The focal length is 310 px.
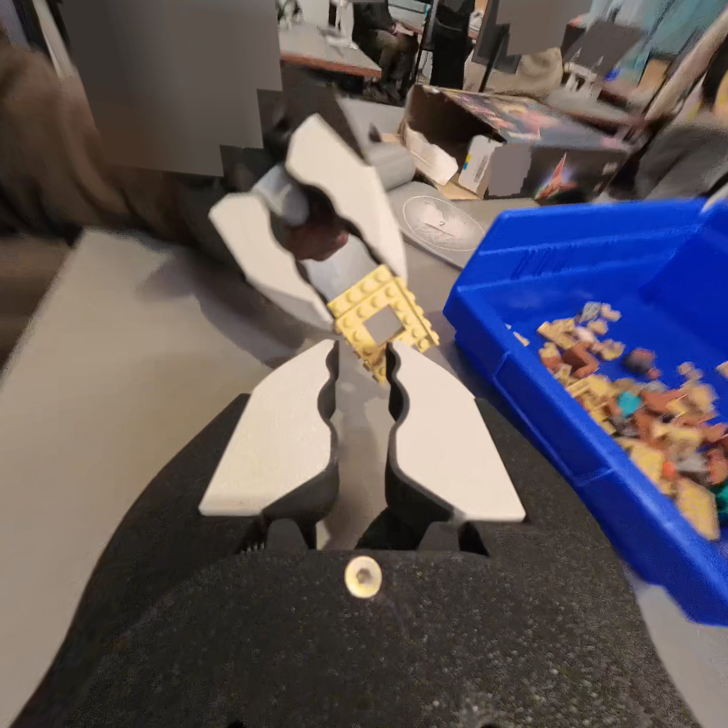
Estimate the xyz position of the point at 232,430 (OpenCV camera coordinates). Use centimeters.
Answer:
(-3.5, 1.8, 8.1)

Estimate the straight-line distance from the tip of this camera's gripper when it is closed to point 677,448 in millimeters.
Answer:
231

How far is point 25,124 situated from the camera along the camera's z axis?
0.236 m

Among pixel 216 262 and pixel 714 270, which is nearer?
pixel 216 262

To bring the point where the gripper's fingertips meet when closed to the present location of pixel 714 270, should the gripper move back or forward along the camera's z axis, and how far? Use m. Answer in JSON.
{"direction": "forward", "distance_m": 0.150}

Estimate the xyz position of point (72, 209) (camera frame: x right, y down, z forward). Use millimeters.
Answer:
(-254, -135, 267)

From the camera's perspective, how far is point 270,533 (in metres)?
0.058

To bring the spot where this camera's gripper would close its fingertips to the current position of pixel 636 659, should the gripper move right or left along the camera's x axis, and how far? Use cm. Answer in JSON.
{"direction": "right", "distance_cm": 4.1}

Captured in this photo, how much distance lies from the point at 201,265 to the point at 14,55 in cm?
19.8

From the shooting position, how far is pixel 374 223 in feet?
0.463

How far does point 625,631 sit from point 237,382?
0.657 ft

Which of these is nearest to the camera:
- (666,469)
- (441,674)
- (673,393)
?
(441,674)

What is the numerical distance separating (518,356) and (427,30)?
113.41 inches

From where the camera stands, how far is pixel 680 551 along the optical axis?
128 millimetres

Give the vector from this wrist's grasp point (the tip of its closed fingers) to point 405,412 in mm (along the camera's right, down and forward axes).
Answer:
(13, 23, -55)

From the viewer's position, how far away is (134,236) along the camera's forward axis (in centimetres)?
28.3

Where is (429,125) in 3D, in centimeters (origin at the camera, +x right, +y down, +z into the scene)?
(11.4, -41.7, 53.3)

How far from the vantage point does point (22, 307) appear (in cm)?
27.4

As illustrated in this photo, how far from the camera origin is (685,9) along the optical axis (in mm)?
4109

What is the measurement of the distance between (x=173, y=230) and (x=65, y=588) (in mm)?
251

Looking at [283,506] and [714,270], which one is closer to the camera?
[283,506]

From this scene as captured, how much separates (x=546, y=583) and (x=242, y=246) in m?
0.168

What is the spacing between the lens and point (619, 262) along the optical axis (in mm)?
283

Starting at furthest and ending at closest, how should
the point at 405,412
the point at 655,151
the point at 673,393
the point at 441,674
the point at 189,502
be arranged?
the point at 655,151, the point at 673,393, the point at 405,412, the point at 189,502, the point at 441,674

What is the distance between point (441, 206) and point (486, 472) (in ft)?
1.318

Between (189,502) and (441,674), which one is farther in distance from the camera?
(189,502)

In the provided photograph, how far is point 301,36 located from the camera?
5.516 ft
